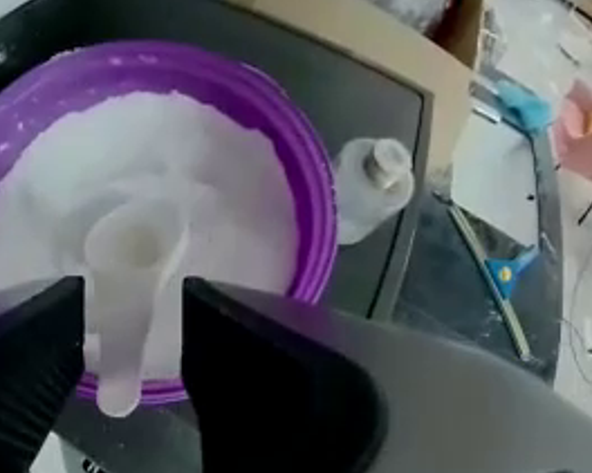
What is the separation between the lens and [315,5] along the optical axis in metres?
0.558

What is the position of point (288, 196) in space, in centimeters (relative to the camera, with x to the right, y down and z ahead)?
(-0.3, -1.9, 17.6)

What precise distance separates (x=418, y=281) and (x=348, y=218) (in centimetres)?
47.9

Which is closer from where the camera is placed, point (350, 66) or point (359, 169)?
point (359, 169)

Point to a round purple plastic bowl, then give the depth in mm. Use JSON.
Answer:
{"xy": [310, 216], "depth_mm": 160}

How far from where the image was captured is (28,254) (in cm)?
12.5

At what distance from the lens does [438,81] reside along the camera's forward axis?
0.633m

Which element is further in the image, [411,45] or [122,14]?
[411,45]

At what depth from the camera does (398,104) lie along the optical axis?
449 millimetres

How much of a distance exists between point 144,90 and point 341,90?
313mm

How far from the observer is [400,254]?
0.357m

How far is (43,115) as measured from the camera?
0.135 meters

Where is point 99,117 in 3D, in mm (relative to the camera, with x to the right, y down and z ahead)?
(-106, -63, 159)

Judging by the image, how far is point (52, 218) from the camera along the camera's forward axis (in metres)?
0.138

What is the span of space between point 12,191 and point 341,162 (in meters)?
0.236

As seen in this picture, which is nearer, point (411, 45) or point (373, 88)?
point (373, 88)

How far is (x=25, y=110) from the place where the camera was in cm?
12.0

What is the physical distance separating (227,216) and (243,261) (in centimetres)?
2.4

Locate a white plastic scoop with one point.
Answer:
[135, 263]
